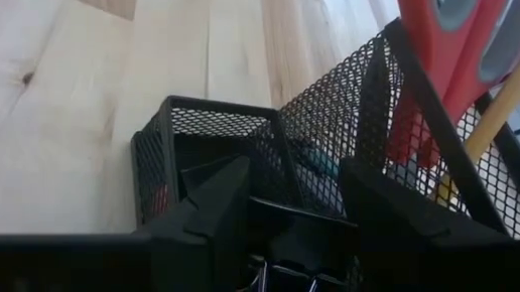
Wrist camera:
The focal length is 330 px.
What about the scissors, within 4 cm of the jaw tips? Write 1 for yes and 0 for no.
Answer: 0
